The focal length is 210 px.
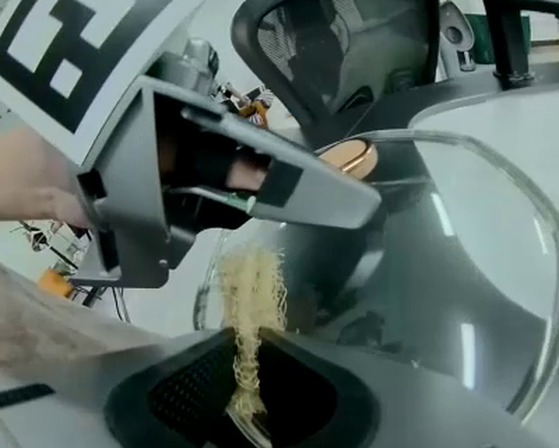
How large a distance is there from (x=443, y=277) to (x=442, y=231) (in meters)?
0.04

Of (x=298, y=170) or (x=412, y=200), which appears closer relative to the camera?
(x=298, y=170)

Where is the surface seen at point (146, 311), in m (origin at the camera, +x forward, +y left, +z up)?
(1.582, 1.179, -0.794)

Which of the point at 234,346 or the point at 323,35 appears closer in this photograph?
the point at 234,346

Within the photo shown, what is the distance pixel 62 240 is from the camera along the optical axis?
6.807ft

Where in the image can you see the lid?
(478, 251)

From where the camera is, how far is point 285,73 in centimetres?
34.2

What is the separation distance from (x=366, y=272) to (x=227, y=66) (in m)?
3.91

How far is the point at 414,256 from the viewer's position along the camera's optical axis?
0.441ft

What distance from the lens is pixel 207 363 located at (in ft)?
0.19

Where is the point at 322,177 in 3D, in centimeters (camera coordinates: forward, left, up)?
(10.5, -2.2, 2.3)

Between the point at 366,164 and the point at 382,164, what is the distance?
0.11m

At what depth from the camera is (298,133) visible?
39.4 centimetres

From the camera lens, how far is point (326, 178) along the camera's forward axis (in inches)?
4.17

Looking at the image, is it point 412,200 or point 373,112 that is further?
point 373,112

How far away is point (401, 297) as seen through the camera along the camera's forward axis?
0.12 meters

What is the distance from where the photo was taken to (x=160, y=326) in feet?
4.55

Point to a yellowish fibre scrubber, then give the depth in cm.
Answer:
(252, 293), 9.4 cm

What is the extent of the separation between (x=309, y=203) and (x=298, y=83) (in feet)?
1.19
